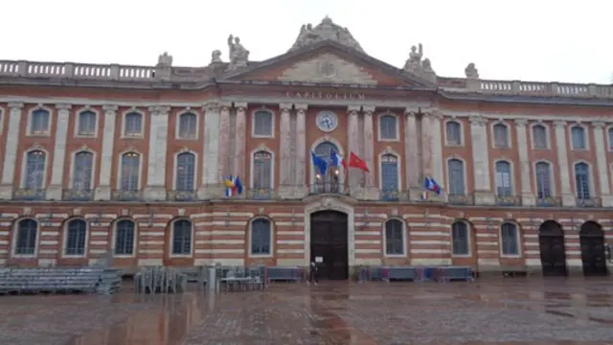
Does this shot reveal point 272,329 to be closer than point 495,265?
Yes

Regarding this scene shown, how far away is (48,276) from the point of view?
2427 cm

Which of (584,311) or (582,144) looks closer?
(584,311)

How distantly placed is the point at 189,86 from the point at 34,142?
36.9 ft

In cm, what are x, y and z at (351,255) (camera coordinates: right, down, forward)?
(298, 554, 3428)

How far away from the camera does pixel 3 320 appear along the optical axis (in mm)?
14672

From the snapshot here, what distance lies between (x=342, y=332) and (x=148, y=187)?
25.8 m

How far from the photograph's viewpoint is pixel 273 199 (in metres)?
34.2

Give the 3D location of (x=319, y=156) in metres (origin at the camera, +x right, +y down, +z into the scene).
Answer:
(0.90, -1.10, 35.75)

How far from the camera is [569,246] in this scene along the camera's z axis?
38188 mm

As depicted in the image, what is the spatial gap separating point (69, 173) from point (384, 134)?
2220cm

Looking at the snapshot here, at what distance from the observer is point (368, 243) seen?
34.4m

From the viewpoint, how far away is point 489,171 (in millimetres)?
38500

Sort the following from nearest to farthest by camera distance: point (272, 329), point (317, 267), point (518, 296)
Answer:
point (272, 329)
point (518, 296)
point (317, 267)

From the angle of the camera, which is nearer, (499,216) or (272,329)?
(272,329)

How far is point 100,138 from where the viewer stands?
3594cm

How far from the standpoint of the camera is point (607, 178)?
1554 inches

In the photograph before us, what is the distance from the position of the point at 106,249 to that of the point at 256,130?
12.9 m

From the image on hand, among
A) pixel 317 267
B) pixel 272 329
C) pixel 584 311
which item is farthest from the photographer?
pixel 317 267

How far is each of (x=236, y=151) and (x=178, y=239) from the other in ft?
23.5

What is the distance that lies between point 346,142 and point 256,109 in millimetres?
6805

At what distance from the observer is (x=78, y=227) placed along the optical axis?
34656mm

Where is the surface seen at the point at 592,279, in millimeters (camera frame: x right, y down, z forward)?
(18931, 7072, 33969)
